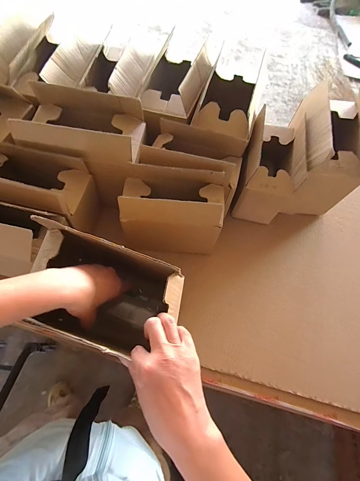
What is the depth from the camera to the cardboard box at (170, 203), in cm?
52.5
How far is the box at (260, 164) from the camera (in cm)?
60.7
